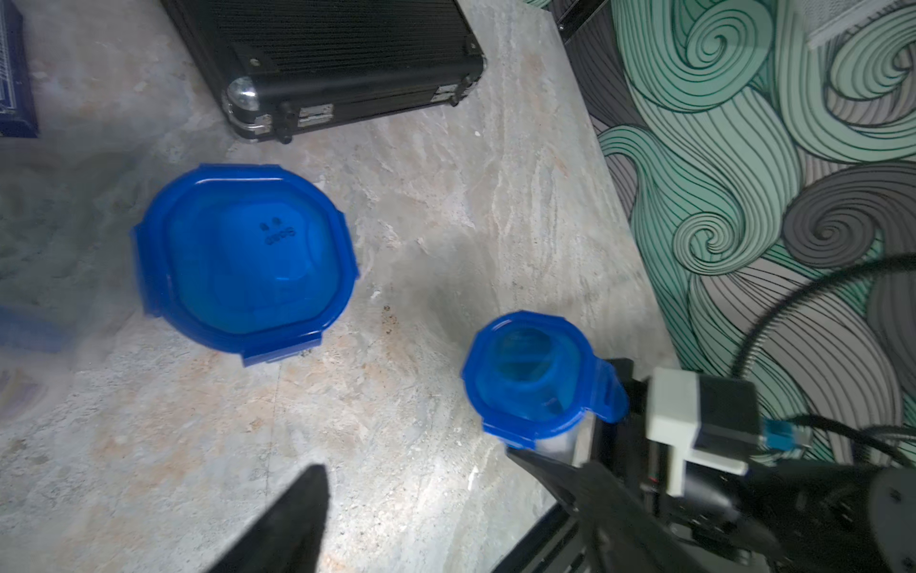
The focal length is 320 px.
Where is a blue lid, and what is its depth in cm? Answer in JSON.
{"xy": [246, 259], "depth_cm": 14.3}
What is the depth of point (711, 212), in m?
0.585
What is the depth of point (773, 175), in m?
0.516
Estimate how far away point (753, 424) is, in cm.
15.8
